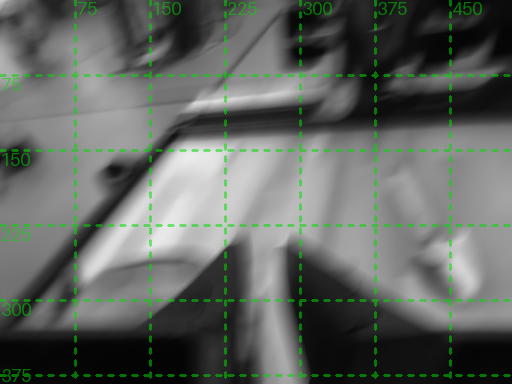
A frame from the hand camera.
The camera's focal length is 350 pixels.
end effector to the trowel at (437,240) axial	0.21 m
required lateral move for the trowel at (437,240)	right
